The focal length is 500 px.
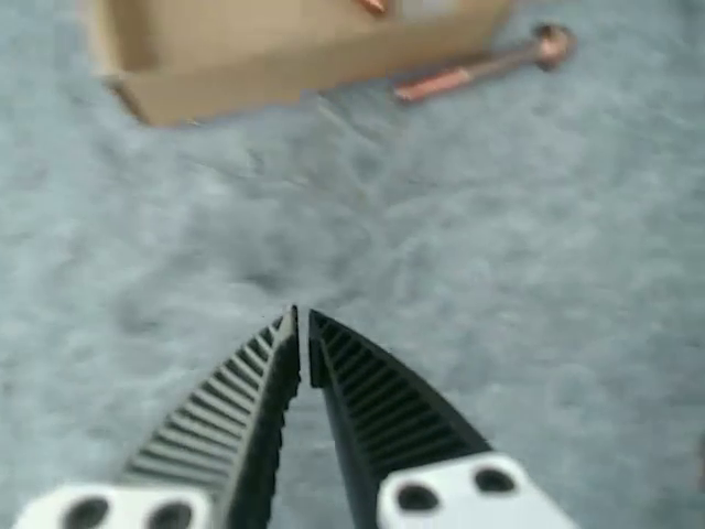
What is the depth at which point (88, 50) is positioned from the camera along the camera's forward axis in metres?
0.22

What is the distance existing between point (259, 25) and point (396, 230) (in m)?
0.11

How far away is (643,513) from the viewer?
0.19 meters

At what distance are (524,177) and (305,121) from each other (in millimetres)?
95

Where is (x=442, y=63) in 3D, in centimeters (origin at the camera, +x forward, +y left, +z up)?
(21.8, -4.0, 9.1)

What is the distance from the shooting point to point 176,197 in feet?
0.68

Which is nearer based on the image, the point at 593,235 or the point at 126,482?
the point at 126,482

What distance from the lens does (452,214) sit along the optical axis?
0.673ft

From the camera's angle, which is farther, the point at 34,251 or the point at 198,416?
the point at 34,251

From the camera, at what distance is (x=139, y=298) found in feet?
0.67

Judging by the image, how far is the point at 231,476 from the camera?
8.0cm

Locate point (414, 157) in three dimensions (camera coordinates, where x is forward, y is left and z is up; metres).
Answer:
(0.208, -0.027, 0.047)

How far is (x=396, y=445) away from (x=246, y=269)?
0.13m

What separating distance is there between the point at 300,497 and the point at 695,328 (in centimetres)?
16.7

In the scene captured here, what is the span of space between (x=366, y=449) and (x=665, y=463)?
164 millimetres

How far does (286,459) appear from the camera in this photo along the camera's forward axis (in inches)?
7.47

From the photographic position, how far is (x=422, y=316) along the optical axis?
20.1 centimetres

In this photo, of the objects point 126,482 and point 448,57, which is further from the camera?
point 448,57

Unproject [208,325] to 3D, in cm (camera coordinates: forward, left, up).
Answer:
(20.2, 5.8, -2.3)

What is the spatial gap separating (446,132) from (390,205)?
39 mm

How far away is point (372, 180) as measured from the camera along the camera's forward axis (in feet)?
0.68
